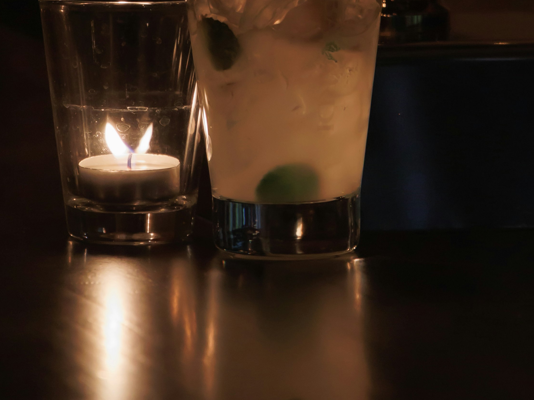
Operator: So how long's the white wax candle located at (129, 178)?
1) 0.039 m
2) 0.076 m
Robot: 1) 0.039 m
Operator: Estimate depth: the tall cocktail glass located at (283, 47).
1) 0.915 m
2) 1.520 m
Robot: 1) 0.915 m
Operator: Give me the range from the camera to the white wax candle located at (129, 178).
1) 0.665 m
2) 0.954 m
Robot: 2) 0.954 m
